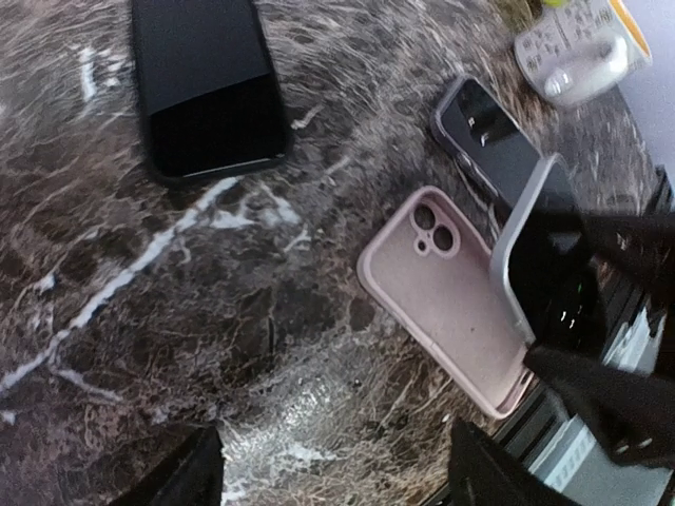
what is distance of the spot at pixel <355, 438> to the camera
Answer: 17.7 centimeters
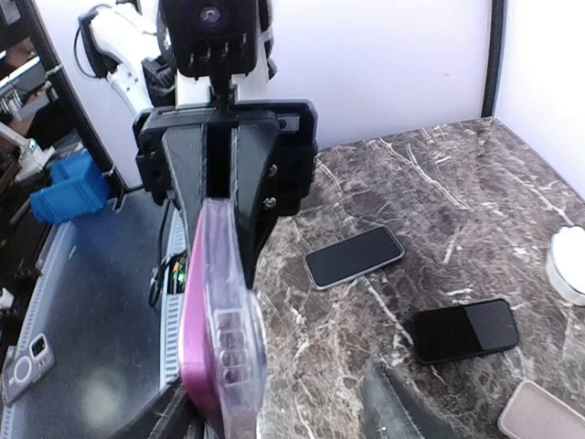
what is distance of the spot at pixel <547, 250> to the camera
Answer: 39.6 centimeters
